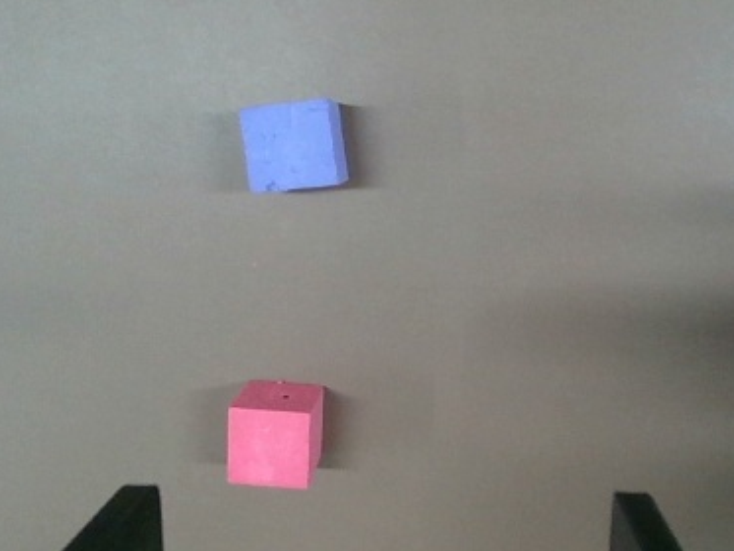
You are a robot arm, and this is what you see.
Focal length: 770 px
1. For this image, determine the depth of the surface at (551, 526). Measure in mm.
615 mm.
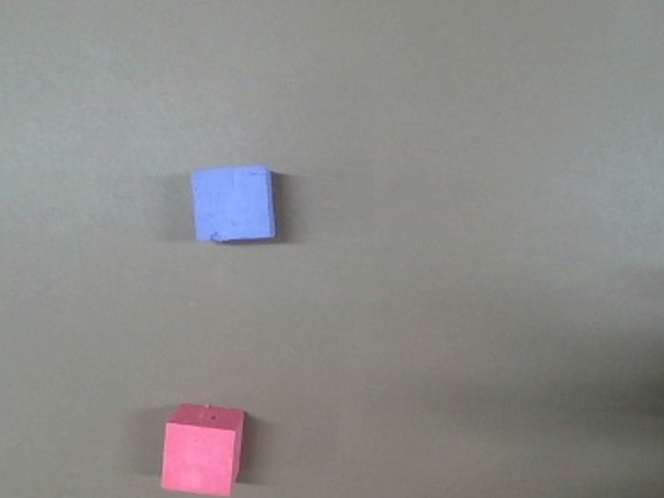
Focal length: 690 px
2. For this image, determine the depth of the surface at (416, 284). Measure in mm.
629 mm.
